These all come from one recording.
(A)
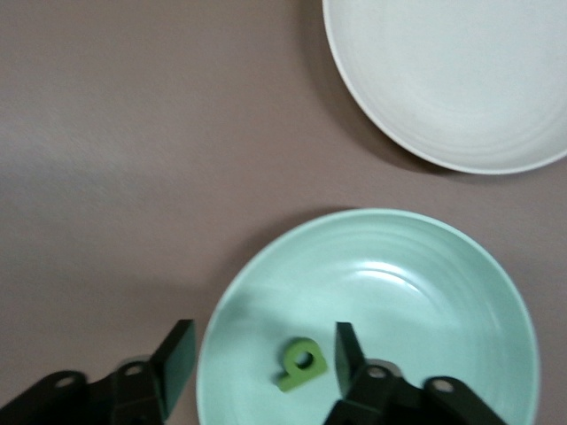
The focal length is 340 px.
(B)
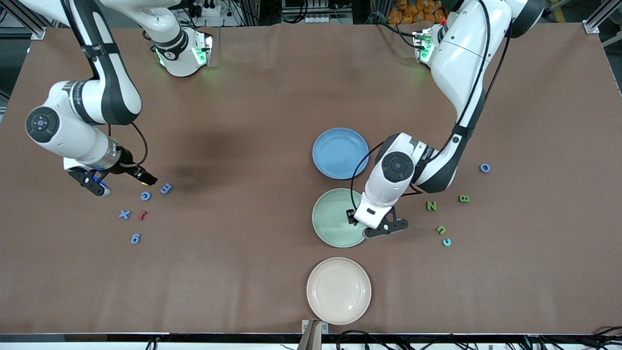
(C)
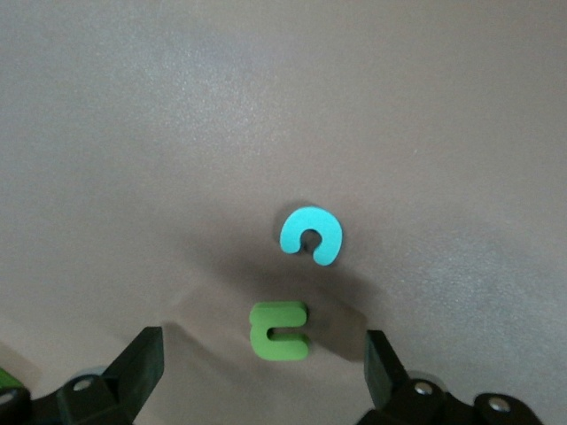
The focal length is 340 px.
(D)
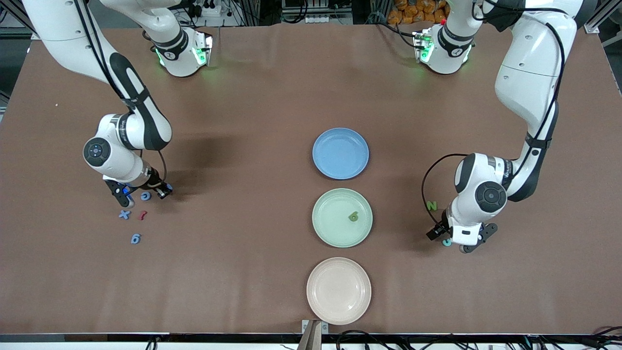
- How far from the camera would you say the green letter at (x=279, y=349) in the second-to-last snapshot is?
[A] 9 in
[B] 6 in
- B
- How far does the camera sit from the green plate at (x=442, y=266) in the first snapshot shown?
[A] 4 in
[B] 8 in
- B
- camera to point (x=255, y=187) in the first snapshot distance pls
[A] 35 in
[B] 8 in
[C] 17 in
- B
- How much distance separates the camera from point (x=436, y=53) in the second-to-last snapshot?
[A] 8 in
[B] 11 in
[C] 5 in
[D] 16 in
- C
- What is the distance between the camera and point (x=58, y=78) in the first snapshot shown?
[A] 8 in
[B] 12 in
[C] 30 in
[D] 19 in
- A
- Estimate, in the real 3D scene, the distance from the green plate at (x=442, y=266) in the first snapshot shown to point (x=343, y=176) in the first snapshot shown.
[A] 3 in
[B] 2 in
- A
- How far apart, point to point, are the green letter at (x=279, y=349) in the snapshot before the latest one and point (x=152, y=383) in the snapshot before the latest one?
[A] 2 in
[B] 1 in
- A
